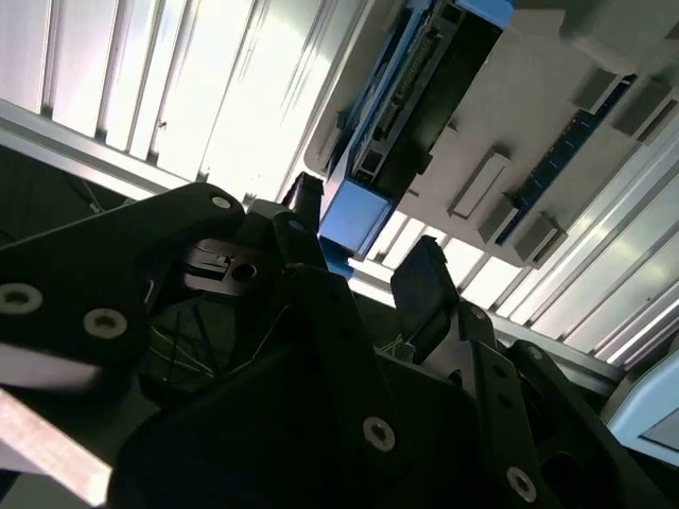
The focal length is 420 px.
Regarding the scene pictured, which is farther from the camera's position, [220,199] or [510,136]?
[510,136]

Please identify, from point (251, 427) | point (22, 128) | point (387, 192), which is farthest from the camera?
point (22, 128)

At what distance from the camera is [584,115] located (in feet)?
0.911

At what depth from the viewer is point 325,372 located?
0.236 ft

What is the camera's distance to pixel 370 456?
0.200 feet

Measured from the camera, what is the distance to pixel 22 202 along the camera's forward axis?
4.168 ft

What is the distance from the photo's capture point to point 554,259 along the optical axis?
35.6 cm

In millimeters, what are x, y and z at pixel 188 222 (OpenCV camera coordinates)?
(-34, -7, 95)

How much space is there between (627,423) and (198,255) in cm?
46.0

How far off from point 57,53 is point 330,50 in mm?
189

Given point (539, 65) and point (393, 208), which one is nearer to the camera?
point (393, 208)

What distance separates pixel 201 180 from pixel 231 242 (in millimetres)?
252

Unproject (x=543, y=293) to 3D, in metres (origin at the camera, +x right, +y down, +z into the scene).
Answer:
(0.184, 0.038, 0.375)

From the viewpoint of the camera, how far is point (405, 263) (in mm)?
161

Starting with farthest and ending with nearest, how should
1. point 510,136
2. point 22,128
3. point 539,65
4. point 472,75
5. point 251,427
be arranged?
1. point 22,128
2. point 510,136
3. point 539,65
4. point 472,75
5. point 251,427

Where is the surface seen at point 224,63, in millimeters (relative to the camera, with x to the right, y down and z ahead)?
(-78, -129, 287)

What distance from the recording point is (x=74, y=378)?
0.059 metres

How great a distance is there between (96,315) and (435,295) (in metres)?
0.097

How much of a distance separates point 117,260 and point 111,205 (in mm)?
1355

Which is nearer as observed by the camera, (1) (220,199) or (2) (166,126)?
(1) (220,199)

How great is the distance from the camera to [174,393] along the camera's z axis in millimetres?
71

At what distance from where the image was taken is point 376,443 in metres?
0.064

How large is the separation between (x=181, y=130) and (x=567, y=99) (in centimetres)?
27.3
